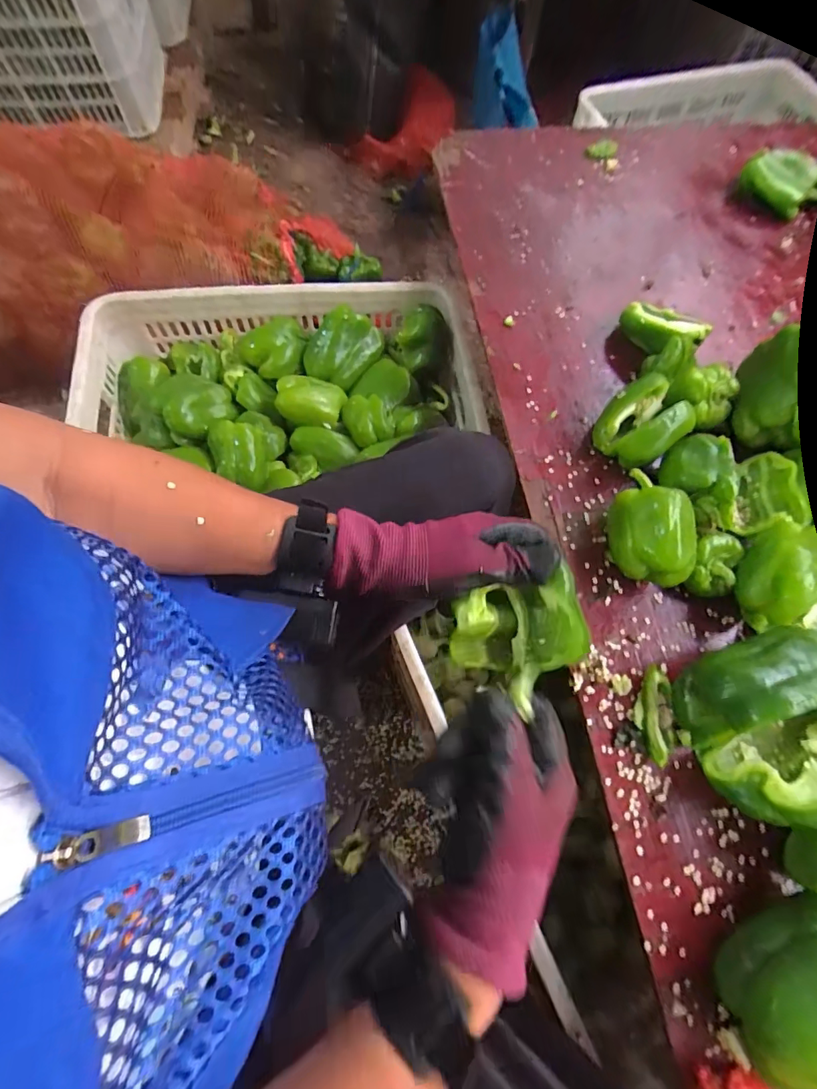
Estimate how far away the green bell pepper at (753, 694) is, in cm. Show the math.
Endpoints: (673, 708), (816, 663)
Real span ≈ 12.4 cm
Span in the image = √((816 − 673)² + (708 − 663)²) = 150 px
Focal length ≈ 470 px
Distance = focal length × real span / span in the image = 470 × 12.4 / 150 = 38.9 cm
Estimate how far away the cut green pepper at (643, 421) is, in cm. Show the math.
Endpoints: (594, 450), (669, 385)
Real span ≈ 10.4 cm
Span in the image = √((669 − 594)² + (450 − 385)²) = 99 px
Distance = focal length × real span / span in the image = 470 × 10.4 / 99 = 49.4 cm
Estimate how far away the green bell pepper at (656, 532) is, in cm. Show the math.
Endpoints: (646, 478), (647, 583)
Real span ≈ 10.0 cm
Span in the image = √((647 − 646)² + (583 − 478)²) = 105 px
Distance = focal length × real span / span in the image = 470 × 10.0 / 105 = 44.8 cm
